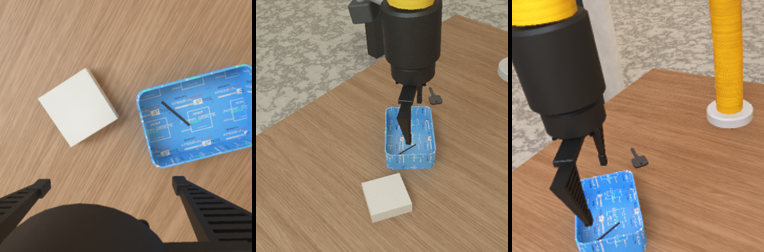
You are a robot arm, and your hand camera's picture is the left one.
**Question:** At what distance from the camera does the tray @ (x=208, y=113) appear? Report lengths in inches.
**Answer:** Approximately 11.2 inches.

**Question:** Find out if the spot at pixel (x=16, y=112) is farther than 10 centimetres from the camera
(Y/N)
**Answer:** Y

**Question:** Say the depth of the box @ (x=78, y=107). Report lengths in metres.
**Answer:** Close to 0.268 metres.

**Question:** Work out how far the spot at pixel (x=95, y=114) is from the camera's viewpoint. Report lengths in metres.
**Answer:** Its depth is about 0.269 metres.

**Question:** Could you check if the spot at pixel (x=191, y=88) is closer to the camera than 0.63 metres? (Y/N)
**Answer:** Y

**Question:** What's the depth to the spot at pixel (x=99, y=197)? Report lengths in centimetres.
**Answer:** The depth is 31.1 centimetres.

